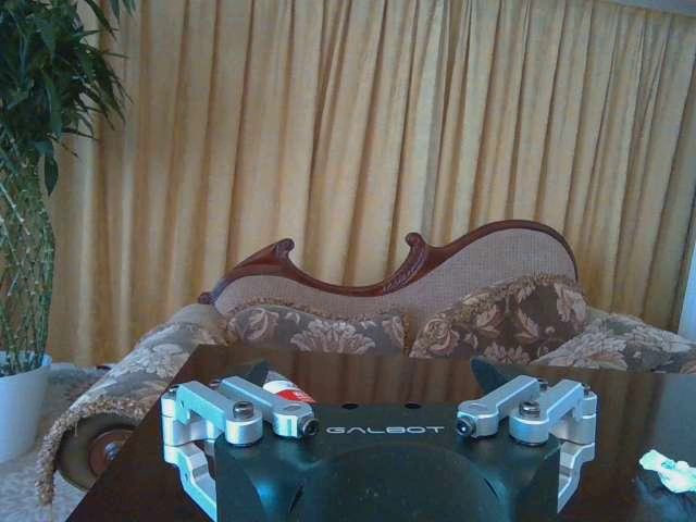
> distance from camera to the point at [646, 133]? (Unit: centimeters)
257.0 cm.
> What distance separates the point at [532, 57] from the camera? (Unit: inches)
Roughly 95.0 in from the viewpoint.
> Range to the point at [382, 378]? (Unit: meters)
Its depth is about 0.606 m.
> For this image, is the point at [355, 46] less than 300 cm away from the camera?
yes
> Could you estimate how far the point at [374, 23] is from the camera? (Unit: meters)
Approximately 2.259 m.
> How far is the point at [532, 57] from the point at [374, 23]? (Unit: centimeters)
About 92.2 cm apart.
